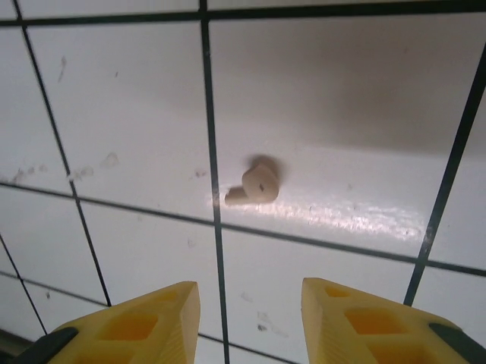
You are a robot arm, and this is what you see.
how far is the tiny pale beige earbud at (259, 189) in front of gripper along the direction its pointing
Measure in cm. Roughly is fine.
6 cm
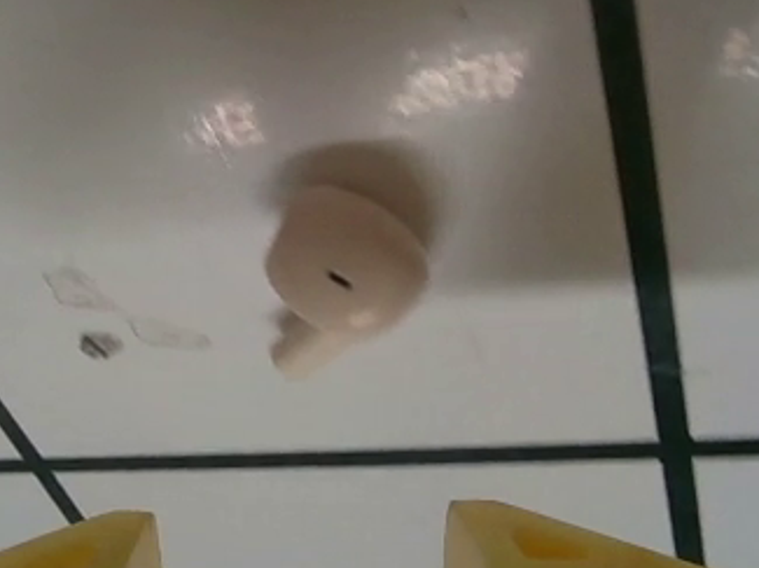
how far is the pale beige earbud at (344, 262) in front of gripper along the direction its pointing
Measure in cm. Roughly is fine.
2 cm
